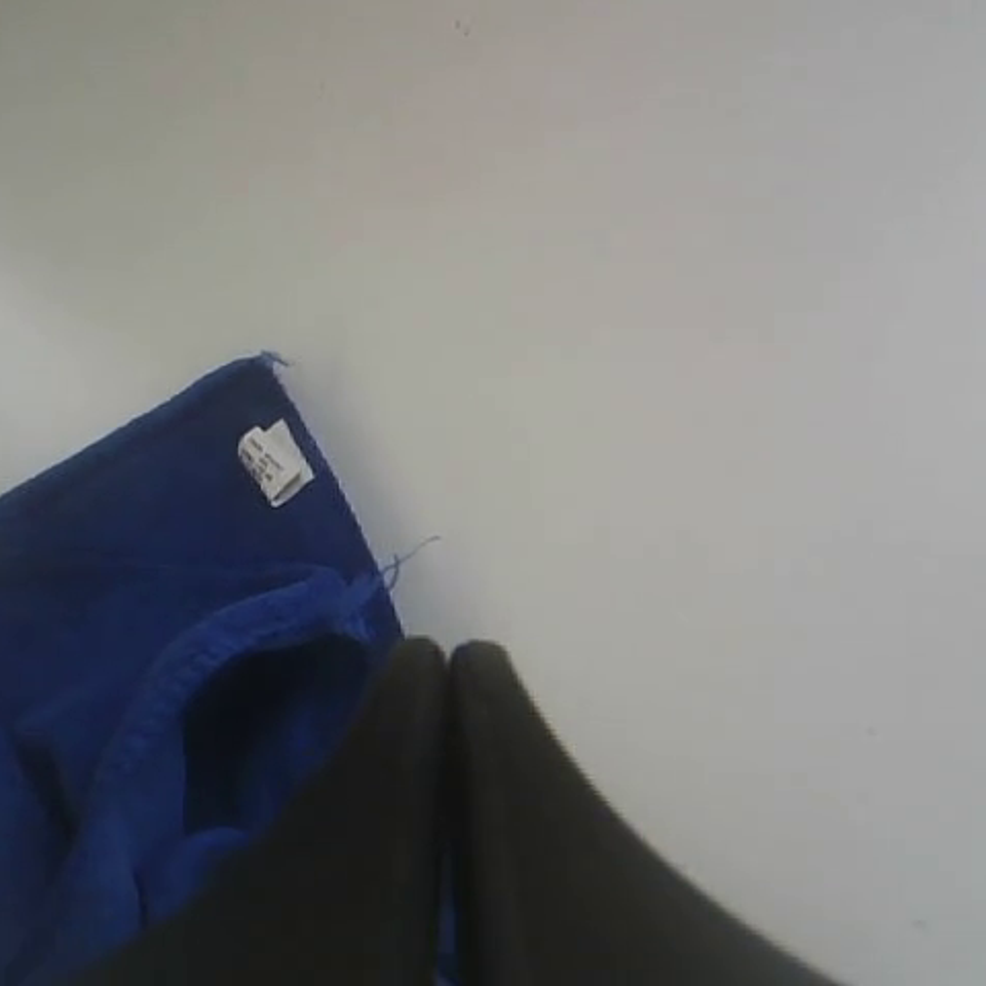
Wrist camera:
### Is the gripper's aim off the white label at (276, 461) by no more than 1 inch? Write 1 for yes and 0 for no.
0

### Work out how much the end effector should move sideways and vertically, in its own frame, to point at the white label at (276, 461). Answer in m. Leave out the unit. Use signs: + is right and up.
(-0.052, -0.047)

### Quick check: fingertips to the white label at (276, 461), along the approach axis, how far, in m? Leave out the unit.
0.212

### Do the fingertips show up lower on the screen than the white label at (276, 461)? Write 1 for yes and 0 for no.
1

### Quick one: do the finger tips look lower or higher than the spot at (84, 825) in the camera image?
higher

